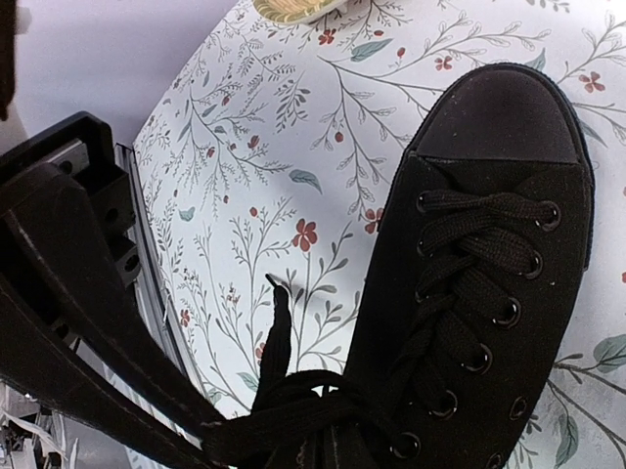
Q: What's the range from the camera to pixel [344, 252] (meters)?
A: 0.179
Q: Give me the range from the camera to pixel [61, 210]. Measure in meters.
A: 0.063
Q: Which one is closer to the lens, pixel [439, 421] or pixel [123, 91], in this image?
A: pixel [439, 421]
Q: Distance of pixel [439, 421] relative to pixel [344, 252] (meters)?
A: 0.109
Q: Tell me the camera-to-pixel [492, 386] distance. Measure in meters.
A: 0.080
